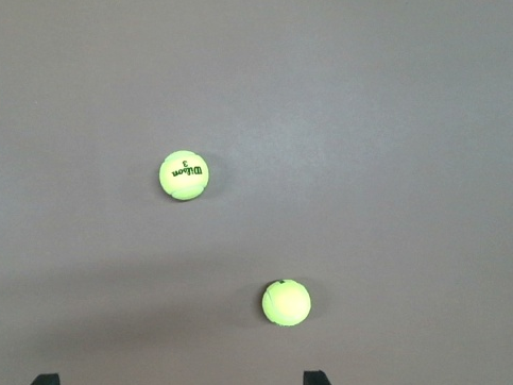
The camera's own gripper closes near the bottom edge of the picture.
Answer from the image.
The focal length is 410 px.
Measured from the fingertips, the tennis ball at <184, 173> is 0.409 meters away.
